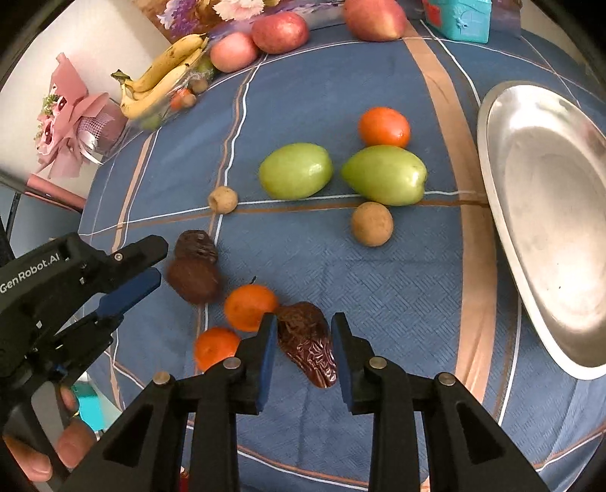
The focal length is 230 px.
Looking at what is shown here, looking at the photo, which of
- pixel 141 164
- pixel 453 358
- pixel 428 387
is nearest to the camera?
pixel 428 387

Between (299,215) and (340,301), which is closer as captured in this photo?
(340,301)

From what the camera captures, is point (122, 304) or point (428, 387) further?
point (122, 304)

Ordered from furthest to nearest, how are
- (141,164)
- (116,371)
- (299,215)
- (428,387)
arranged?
(141,164), (116,371), (299,215), (428,387)

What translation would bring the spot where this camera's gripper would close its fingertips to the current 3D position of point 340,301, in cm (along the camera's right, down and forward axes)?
(2.3, -1.1, 1.3)

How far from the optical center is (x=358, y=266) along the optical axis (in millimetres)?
142

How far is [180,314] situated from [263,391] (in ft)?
0.522

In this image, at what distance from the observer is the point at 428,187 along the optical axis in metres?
0.132

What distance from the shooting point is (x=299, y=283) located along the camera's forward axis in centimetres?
15.5

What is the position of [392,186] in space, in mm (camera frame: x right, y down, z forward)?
(50, -41, 117)

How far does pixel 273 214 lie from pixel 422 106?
0.151m

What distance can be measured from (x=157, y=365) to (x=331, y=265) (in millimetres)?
214

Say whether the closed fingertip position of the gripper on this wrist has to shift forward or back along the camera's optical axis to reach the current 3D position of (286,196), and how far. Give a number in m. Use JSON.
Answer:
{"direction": "forward", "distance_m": 0.022}

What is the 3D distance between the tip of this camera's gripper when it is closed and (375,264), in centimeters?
5.6

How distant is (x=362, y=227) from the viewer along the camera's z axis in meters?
0.127

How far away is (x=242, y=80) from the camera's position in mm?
232

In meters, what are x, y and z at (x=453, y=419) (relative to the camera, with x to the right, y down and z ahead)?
(0.045, 0.048, 0.046)

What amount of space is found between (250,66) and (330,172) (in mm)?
248

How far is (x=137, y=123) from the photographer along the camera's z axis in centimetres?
27.7

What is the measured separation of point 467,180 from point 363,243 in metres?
0.088

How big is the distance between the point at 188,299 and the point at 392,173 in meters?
0.167

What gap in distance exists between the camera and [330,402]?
0.130 m

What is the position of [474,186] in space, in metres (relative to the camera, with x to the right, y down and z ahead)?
(0.115, -0.049, 0.118)

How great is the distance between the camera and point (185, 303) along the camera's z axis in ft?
0.635

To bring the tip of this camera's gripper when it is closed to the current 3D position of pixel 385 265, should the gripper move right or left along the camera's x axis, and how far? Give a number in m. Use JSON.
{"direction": "right", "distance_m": 0.050}

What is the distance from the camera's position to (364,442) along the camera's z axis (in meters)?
0.115

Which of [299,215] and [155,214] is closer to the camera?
[299,215]
